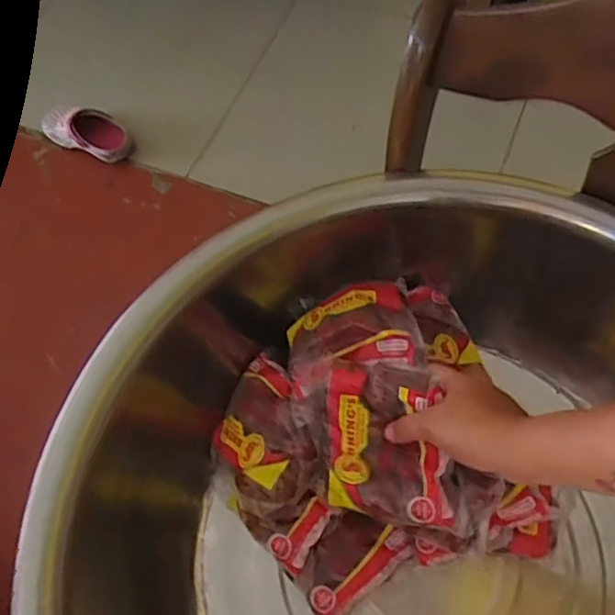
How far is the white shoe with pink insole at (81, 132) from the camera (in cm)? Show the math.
Opposite edges: (43, 117), (132, 149)
True span ≈ 20.1 cm
Span in the image = √((132 − 43)² + (149 − 117)²) = 95 px
Focal length ≈ 620 px
Distance = focal length × true span ÷ span in the image = 620 × 20.1 ÷ 95 = 131.2 cm
